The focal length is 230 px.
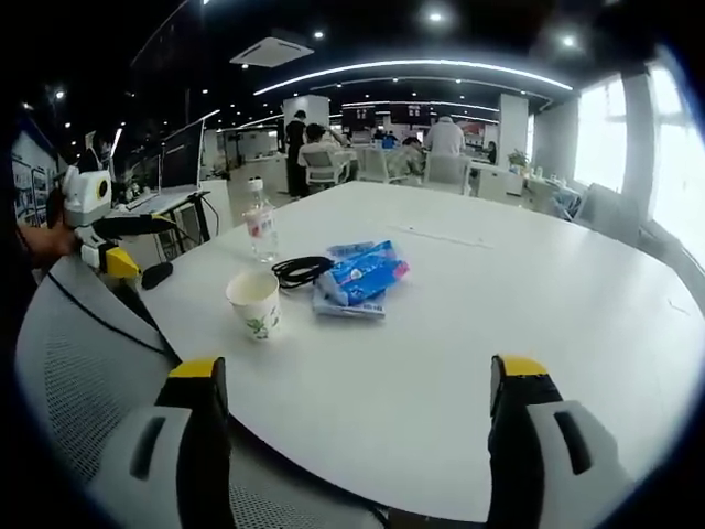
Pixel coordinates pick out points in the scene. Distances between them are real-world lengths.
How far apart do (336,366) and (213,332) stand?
20.0cm

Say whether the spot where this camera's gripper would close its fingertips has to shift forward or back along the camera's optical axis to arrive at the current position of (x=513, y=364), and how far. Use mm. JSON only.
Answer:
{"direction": "back", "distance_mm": 50}

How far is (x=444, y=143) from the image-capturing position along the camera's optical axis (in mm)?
2287

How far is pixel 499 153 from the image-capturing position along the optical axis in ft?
14.339

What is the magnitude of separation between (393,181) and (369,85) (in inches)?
177.52

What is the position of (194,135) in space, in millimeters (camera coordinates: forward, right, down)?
(555, -546, -421)

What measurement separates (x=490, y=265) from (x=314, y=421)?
46.0 centimetres

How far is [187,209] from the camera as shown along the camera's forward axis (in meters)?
1.595

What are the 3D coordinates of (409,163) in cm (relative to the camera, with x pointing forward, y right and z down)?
(252.0, 61.7, -113.1)

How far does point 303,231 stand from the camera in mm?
629

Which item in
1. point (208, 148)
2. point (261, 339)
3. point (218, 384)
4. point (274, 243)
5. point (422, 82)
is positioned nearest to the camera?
point (218, 384)

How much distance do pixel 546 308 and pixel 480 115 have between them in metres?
6.343

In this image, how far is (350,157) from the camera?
2.972m

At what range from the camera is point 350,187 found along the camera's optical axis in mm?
1143

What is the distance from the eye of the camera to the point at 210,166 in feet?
16.126

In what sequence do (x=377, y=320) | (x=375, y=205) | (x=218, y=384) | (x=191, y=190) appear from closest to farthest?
(x=218, y=384)
(x=377, y=320)
(x=191, y=190)
(x=375, y=205)

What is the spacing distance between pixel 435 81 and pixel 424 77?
1.382 ft

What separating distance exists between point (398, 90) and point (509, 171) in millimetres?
4075

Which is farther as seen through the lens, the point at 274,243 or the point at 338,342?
the point at 274,243

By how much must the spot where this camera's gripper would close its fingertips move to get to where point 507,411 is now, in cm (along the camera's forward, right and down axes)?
(-7.0, 4.3, 0.0)

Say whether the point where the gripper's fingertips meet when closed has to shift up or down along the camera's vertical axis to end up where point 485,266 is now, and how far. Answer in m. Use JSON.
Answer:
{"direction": "up", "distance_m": 0.042}

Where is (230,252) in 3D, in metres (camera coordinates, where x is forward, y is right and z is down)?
(0.528, -0.319, -0.018)

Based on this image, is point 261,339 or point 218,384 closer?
point 218,384

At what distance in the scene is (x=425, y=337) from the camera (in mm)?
295

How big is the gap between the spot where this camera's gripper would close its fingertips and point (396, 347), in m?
0.170

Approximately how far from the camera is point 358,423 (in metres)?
0.192

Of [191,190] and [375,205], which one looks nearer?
[191,190]
